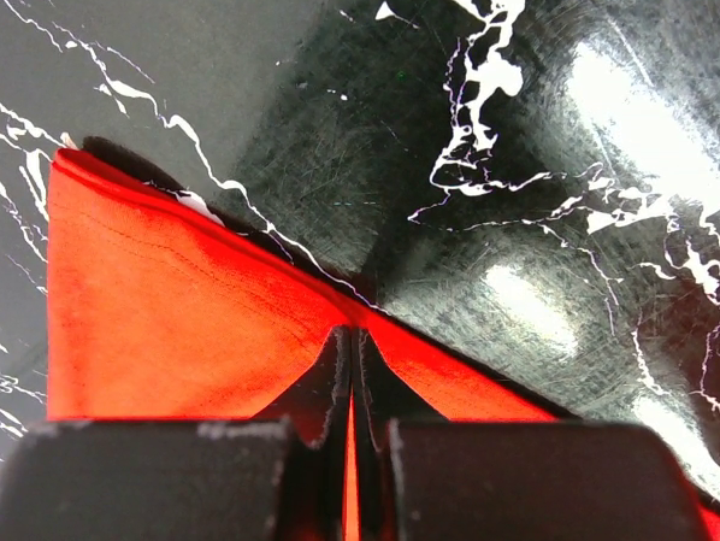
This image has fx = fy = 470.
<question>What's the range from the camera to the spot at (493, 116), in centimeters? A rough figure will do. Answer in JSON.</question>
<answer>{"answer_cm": 12}</answer>
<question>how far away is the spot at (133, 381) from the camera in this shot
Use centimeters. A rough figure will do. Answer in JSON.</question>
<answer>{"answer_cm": 21}</answer>
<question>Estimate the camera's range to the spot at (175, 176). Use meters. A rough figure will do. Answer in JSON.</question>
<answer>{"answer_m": 0.15}</answer>
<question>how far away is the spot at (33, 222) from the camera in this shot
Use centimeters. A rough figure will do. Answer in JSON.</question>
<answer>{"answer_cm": 18}</answer>
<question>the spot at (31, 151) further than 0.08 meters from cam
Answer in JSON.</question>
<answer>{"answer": true}</answer>
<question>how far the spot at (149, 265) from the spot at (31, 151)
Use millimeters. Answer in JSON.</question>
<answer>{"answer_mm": 55}</answer>
